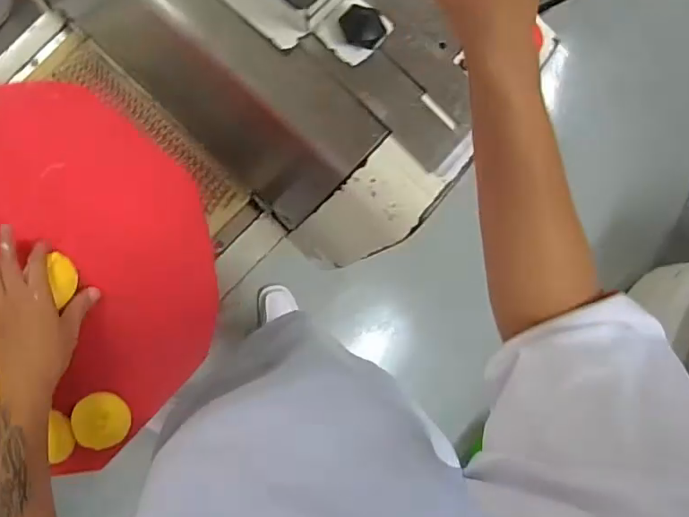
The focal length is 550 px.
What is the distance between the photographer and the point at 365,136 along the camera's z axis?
1.583 ft

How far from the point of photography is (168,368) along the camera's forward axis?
489mm

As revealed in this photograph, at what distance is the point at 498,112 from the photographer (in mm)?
274

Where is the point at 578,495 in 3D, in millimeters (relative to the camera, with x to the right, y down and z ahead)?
(130, 121, 251)

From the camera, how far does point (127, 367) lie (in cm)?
47.0

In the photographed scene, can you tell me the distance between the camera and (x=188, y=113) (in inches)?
24.98

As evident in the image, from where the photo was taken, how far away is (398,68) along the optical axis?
1.615 ft

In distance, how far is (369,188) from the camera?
48.6cm

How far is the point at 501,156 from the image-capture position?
298mm

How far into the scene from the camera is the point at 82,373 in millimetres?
454
